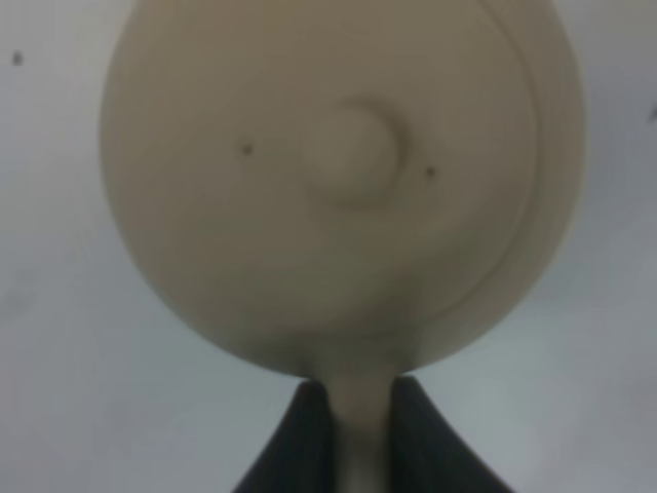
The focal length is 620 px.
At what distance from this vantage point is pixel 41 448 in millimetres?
215

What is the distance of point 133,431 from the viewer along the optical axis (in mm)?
211

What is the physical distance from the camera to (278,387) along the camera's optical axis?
202mm

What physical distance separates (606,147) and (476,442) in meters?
0.10

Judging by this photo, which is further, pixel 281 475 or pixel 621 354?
pixel 621 354

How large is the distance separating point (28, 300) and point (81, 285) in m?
0.02

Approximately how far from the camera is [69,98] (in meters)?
0.18

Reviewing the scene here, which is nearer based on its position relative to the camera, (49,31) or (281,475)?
(281,475)

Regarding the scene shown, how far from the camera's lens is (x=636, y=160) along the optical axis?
0.17 meters

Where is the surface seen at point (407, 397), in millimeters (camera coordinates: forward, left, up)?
(104, -14, -25)

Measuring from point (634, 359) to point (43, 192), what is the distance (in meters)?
0.19

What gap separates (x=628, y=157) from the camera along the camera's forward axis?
17.3 cm

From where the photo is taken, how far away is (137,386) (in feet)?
0.67

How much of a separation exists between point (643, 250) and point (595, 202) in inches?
0.81

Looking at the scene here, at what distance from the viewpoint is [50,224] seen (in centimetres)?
19.0

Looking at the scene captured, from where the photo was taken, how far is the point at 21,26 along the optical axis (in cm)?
17.3

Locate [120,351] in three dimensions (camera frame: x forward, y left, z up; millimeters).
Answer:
(202, 67, -33)

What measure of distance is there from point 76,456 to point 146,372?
0.04 m

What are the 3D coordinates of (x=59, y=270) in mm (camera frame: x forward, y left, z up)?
(194, 83, -6)

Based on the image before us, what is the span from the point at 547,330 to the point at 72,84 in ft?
0.51

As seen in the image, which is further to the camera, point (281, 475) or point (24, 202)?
point (24, 202)
